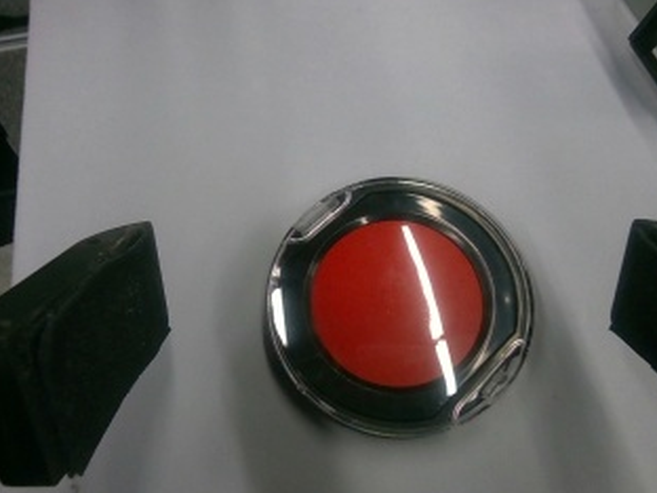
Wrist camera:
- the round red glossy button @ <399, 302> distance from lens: 4 in
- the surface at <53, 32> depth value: 6 in
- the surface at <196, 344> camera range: 4 in
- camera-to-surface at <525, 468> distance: 4 in
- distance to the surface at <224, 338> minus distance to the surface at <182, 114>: -1 in
